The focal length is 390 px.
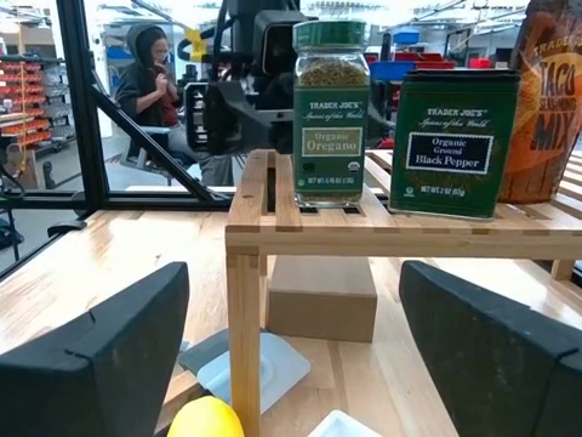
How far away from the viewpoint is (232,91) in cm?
28.9

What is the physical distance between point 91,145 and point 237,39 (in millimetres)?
483

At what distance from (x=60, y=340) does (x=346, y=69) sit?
7.80 inches

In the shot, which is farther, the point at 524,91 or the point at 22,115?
the point at 22,115

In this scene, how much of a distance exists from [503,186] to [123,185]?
754 mm

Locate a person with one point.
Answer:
(153, 73)

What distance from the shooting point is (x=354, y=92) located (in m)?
0.22

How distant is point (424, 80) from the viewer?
0.748ft

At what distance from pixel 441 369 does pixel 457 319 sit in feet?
0.05

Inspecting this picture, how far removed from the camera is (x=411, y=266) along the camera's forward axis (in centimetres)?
10.5

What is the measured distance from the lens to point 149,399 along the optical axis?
7.8cm

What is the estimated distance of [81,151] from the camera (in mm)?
707

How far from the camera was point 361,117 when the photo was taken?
8.92 inches

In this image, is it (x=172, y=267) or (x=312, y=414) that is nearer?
(x=172, y=267)

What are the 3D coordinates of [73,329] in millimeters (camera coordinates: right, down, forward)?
(-38, 19, 65)

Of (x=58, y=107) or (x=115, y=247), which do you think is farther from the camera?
(x=58, y=107)

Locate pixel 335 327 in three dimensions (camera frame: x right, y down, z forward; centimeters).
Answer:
(4.2, 10.5, 38.6)

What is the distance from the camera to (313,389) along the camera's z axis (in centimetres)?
33.0
